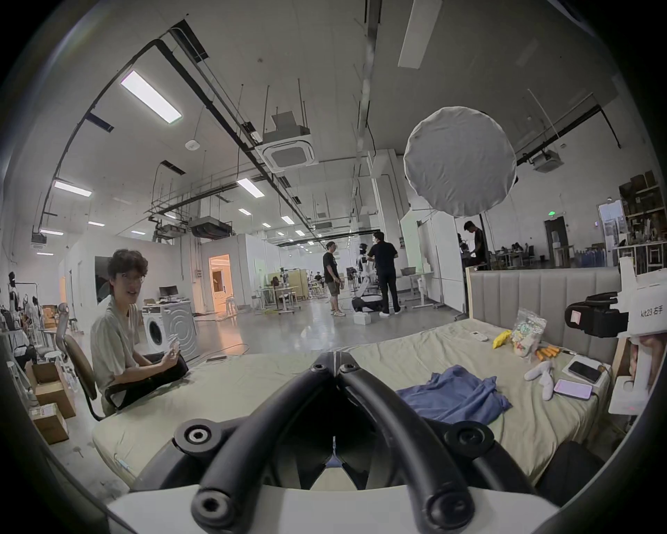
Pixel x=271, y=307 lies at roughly 6.7 meters from the camera.
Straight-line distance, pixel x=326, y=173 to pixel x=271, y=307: 5.6 meters.
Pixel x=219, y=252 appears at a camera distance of 7.1 meters.
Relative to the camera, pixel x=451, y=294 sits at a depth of 3.1 meters.
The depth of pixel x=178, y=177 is 5.3 meters.
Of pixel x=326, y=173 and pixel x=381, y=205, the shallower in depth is pixel x=381, y=205.
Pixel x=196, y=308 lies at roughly 6.4 meters from the camera.
